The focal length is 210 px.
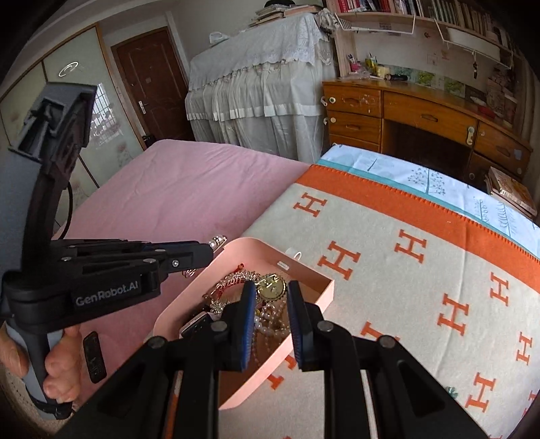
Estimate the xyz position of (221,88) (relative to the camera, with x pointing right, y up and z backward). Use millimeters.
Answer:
(-395, 1149, -1323)

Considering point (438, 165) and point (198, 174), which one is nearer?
point (198, 174)

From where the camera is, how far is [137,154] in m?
1.920

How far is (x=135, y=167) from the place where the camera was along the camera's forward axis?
1222 millimetres

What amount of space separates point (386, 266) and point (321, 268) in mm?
85

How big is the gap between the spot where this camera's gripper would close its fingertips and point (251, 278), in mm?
119

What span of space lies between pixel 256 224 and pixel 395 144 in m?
1.152

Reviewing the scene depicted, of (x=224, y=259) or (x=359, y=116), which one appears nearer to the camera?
(x=224, y=259)

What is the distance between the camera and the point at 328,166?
395mm

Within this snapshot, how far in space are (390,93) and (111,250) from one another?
3.679 feet

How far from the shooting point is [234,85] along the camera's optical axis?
121.7 cm

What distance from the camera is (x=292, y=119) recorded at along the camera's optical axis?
112.8cm

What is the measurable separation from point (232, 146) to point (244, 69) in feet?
2.564

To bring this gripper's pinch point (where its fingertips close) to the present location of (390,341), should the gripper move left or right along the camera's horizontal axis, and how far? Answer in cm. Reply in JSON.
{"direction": "right", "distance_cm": 4.8}

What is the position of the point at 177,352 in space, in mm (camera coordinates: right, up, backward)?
(-38, -49, -68)

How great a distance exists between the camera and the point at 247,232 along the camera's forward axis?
0.327m

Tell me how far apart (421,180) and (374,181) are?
10.6 centimetres

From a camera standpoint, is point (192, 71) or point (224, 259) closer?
point (224, 259)

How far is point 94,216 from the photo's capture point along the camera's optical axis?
90.7 cm

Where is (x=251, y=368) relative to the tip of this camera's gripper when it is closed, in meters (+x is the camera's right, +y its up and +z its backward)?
(-0.022, -0.108, -0.057)

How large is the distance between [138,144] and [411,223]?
259.7 centimetres

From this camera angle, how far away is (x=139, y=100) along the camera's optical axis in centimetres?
200.5

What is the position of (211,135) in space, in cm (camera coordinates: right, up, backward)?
(-59.0, 95.7, -181.3)

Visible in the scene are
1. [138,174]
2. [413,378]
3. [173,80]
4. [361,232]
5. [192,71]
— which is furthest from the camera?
[173,80]

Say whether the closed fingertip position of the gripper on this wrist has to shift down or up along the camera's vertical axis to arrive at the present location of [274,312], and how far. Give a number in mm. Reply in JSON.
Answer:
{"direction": "down", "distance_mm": 52}

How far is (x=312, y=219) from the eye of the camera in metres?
0.314

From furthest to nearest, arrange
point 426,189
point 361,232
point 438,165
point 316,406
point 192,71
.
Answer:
point 192,71 → point 438,165 → point 426,189 → point 361,232 → point 316,406
